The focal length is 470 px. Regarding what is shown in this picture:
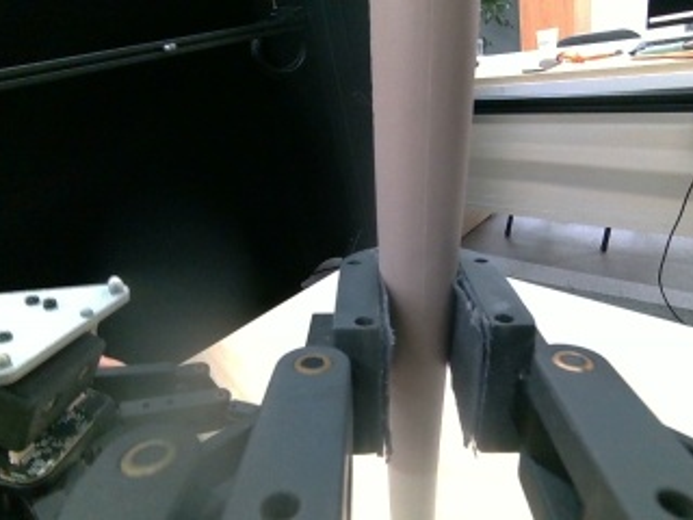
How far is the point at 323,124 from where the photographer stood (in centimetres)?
170.3

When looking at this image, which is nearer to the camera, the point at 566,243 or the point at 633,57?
the point at 633,57

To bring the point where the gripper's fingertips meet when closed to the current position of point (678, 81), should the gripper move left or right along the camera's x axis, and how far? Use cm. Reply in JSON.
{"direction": "right", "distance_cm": 81.6}

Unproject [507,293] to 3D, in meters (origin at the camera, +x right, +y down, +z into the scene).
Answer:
(0.029, 0.006, 0.084)

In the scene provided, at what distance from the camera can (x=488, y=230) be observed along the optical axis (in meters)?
2.169

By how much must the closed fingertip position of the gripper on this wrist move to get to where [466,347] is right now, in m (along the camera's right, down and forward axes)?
(0.007, 0.010, -0.027)

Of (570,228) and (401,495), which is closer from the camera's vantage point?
(401,495)

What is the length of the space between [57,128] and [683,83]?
1542 millimetres

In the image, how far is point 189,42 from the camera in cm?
130.2

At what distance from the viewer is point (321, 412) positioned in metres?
0.060

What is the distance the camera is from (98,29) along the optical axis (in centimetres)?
117.7

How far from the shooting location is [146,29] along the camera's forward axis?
1248 millimetres

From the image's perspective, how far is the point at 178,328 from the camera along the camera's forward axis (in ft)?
5.051

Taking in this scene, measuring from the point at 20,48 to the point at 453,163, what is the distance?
1.335 m

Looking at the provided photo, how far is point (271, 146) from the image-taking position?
1.595 meters

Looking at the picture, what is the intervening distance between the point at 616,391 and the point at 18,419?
0.621 ft

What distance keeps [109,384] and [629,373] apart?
41.7cm

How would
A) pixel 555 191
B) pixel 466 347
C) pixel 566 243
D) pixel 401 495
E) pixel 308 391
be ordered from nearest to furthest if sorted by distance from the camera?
1. pixel 308 391
2. pixel 466 347
3. pixel 401 495
4. pixel 555 191
5. pixel 566 243

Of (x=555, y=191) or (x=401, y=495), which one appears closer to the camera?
(x=401, y=495)

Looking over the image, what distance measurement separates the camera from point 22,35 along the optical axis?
1085 mm

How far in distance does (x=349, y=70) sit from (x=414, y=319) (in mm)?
1560

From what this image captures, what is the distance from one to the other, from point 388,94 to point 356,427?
0.186 feet

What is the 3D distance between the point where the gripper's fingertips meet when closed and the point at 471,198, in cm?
180.5

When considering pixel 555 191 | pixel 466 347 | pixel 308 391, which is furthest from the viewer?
pixel 555 191

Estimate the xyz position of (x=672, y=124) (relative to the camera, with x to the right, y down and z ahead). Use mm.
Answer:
(888, -369, 1227)

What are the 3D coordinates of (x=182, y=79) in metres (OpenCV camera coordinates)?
(-0.458, -0.509, 1.346)

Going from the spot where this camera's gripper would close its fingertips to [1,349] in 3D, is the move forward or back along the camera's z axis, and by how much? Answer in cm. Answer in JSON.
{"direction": "forward", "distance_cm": 5.5}
